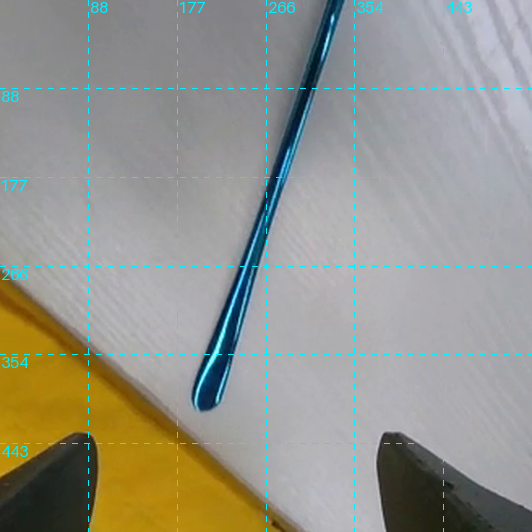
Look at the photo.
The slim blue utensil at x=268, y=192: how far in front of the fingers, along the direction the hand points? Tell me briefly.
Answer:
About 8.4 centimetres along the axis.
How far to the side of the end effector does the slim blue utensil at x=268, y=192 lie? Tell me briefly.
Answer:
0.9 centimetres right, more or less.
